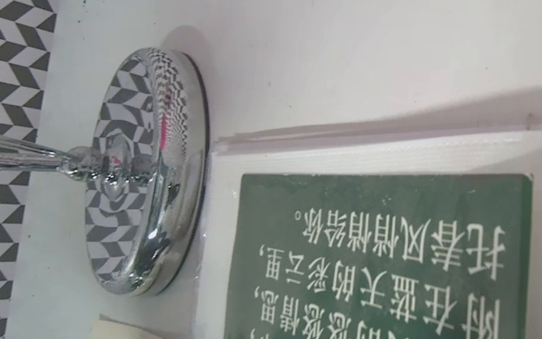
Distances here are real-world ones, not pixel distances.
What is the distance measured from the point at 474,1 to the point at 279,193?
4.21 inches

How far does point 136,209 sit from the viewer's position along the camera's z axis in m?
0.290

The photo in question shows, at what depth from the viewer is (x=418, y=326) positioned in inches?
4.79

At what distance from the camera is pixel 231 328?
208 millimetres

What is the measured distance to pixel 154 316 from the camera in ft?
1.029

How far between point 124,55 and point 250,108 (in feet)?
0.819

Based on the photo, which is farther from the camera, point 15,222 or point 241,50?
point 15,222

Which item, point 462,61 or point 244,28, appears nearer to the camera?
point 462,61

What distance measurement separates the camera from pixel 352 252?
0.149 m

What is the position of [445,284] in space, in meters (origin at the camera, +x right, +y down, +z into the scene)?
(0.050, 0.031, 0.116)

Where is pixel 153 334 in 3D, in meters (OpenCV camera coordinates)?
(-0.066, 0.095, 0.302)

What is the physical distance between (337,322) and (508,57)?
0.329 feet

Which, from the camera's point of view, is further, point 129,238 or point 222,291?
point 129,238

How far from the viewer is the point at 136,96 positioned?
32.0 cm

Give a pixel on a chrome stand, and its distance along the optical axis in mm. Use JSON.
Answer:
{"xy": [146, 175], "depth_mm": 288}

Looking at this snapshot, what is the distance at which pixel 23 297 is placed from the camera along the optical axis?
661 millimetres

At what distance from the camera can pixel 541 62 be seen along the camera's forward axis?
0.103m

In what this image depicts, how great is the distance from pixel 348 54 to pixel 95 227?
23.0 centimetres
